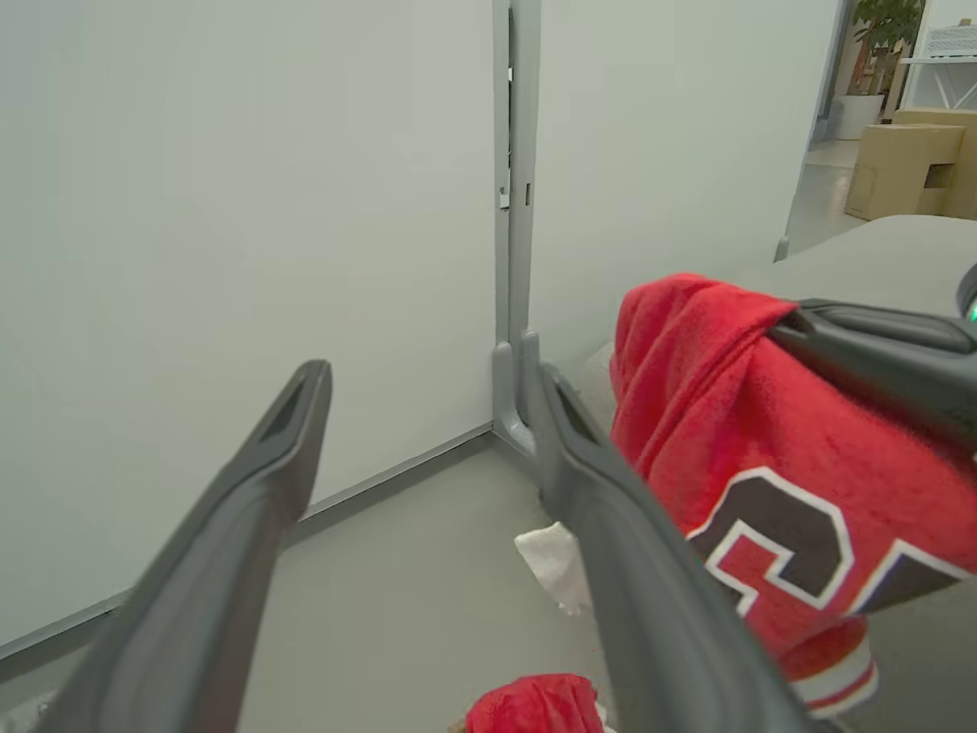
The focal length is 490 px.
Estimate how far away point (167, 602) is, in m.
0.060
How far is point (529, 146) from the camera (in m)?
0.757
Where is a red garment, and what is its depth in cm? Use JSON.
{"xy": [826, 507], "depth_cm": 13.7}
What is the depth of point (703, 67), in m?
0.867
